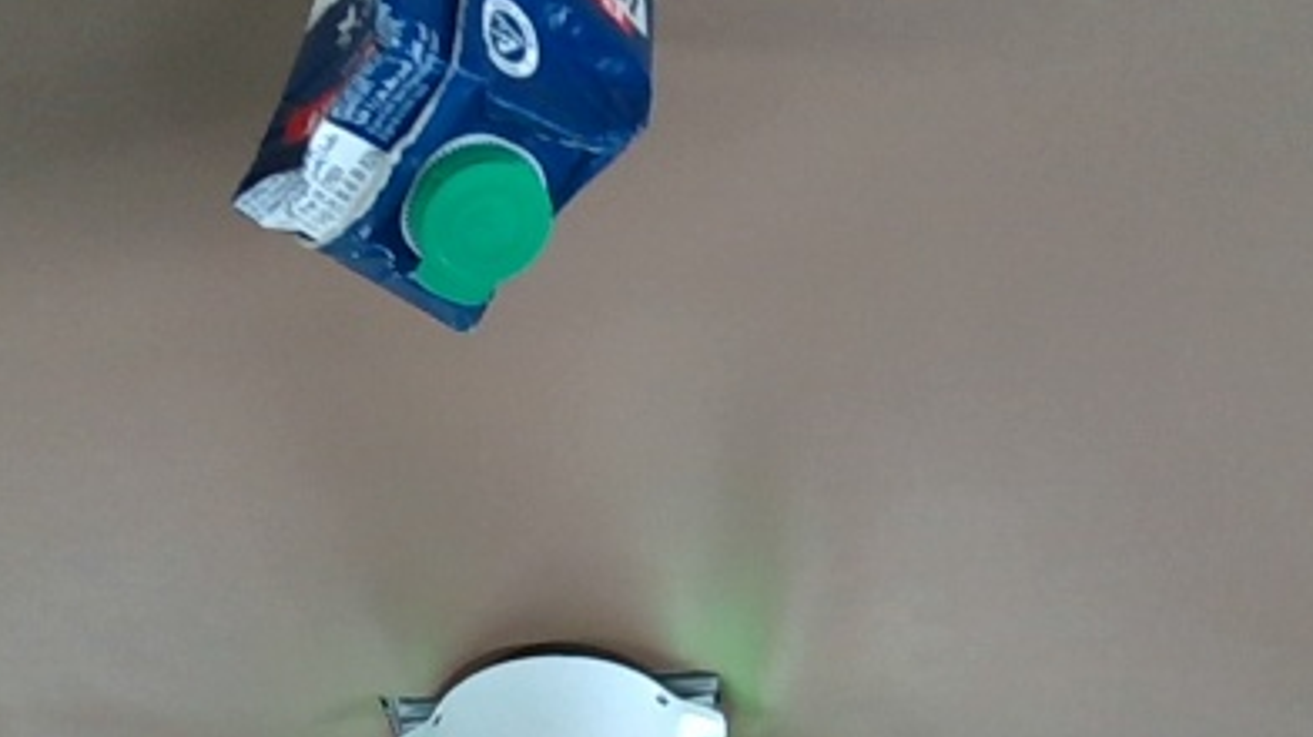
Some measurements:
how wide the green cap @ 477,212 is? 3.6 cm.
